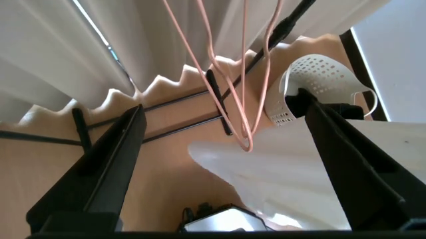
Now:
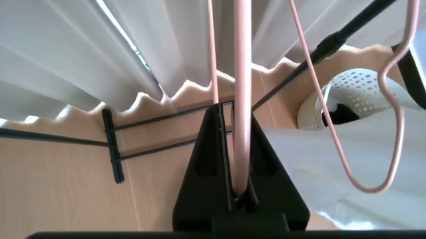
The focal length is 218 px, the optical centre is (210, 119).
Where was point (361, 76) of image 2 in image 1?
[315, 61]
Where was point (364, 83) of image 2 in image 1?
[318, 68]
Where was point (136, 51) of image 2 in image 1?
[109, 46]
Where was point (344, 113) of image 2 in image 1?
[304, 97]
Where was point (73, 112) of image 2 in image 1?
[40, 113]
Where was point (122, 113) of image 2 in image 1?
[93, 110]
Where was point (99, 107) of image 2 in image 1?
[69, 107]
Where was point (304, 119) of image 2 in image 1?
[270, 102]
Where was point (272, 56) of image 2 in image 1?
[237, 49]
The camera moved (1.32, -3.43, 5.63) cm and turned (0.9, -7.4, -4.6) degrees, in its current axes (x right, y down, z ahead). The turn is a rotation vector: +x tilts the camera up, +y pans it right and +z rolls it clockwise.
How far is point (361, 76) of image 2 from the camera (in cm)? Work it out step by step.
Match in image 1: (315, 61)
Lens distortion: small
With the camera's turn undone = (315, 61) rotated by (-0.9, 7.4, 4.6) degrees = (356, 71)
Parallax in x = 356 - 361 = -5 px, too small to triangulate
Estimated depth ~ 101.1 cm
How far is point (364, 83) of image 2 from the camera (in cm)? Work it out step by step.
Match in image 1: (318, 68)
Lens distortion: small
With the camera's turn undone = (318, 68) rotated by (-0.9, 7.4, 4.6) degrees = (359, 78)
Parallax in x = 359 - 364 = -5 px, too small to triangulate
Estimated depth ~ 104.7 cm
